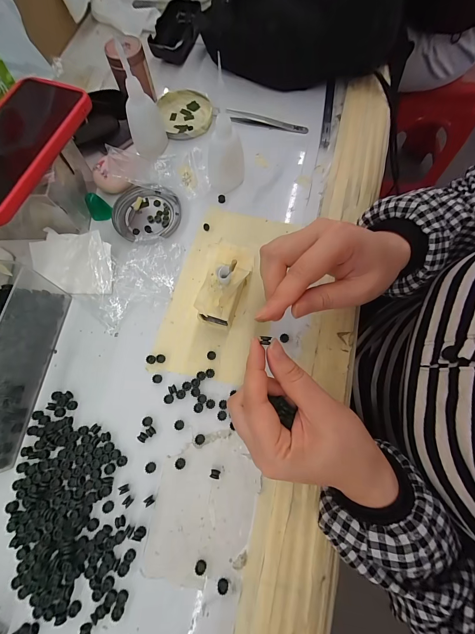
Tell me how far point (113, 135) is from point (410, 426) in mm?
469

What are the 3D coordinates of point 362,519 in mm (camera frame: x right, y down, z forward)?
(89, 145, 193)

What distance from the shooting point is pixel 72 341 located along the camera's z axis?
28.0 cm

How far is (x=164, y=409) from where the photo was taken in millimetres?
256

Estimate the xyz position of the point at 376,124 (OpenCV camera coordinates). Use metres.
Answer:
(0.182, -0.253, 0.353)

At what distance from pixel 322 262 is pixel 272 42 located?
36.0cm

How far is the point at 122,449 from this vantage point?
0.248 metres

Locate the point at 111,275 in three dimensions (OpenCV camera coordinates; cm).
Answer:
(-13.3, -4.3, 28.2)

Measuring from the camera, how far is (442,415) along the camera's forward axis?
0.654ft

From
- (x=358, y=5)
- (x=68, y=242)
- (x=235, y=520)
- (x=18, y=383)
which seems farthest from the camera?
(x=358, y=5)

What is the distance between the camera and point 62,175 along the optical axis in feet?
0.900

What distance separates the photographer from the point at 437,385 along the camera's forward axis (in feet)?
0.705

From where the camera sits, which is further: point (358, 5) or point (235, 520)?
point (358, 5)

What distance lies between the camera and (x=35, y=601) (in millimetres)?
213

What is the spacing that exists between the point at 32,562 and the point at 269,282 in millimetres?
298

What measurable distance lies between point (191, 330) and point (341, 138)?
0.313 meters

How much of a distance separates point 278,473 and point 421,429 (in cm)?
13.0

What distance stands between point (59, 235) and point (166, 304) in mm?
144

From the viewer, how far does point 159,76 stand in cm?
41.8

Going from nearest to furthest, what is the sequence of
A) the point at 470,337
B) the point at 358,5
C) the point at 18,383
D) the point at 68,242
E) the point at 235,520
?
the point at 470,337, the point at 235,520, the point at 18,383, the point at 68,242, the point at 358,5

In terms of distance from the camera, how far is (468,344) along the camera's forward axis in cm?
20.4

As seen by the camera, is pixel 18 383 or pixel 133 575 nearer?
pixel 133 575

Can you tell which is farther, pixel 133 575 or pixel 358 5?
pixel 358 5
